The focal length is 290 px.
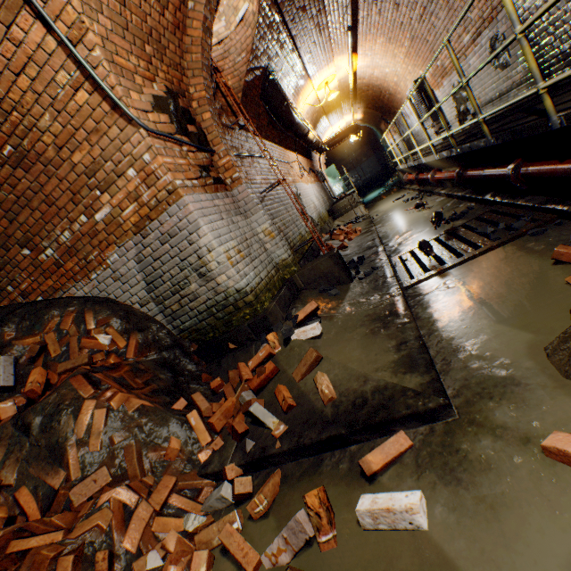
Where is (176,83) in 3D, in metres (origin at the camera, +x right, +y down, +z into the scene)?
(-1.39, -2.58, 3.64)

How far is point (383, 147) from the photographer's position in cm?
2256

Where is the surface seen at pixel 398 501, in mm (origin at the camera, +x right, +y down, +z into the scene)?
(533, 1021, 1348)

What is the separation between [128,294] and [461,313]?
3.79m

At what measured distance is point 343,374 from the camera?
7.65 ft

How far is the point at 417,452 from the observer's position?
158 cm

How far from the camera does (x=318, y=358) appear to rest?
8.48 feet

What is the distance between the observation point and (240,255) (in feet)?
11.8

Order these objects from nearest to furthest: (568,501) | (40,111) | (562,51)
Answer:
(568,501)
(40,111)
(562,51)

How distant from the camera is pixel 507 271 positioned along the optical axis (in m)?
2.61

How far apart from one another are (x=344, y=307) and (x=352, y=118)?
15.5 metres

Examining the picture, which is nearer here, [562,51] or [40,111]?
[40,111]

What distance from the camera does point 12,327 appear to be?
10.9 feet

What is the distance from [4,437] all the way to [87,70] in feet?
10.4

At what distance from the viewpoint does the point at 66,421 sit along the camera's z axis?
232 cm

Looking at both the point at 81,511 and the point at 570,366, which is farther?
the point at 81,511

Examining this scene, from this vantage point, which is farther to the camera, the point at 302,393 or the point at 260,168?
the point at 260,168

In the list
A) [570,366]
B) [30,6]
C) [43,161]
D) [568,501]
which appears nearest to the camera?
[568,501]

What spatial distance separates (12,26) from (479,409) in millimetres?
4497

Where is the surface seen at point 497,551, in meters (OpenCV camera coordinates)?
(0.79, 1.00, 1.07)

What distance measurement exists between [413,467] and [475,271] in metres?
2.20

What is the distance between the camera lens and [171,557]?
1.78m

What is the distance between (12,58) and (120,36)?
0.95 meters
